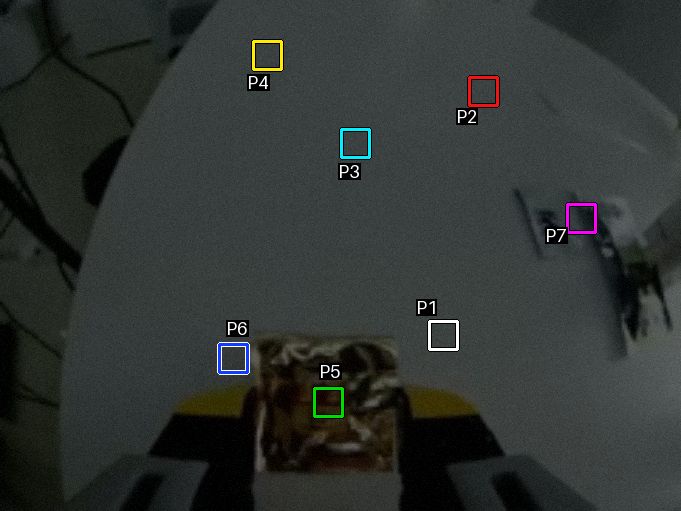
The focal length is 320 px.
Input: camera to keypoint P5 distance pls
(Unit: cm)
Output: 11.0 cm
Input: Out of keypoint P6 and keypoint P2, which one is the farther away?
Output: keypoint P2
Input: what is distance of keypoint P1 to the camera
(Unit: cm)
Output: 15.7 cm
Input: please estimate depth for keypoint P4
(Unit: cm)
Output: 25.9 cm
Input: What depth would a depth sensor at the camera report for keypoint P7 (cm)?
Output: 21.1 cm
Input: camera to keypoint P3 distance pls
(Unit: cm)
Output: 21.1 cm
